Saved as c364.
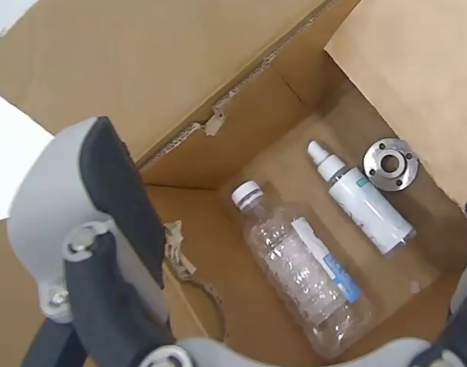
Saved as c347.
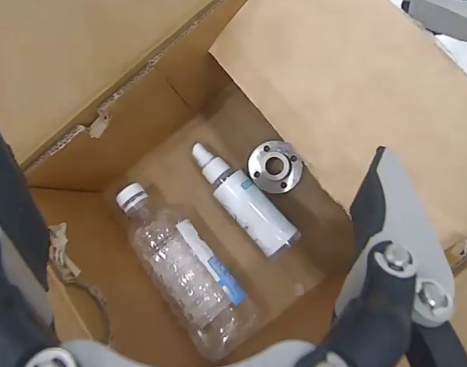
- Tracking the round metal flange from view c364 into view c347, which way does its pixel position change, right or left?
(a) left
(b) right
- (a)
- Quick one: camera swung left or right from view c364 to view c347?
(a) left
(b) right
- (b)
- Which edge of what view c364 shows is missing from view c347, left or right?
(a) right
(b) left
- (b)
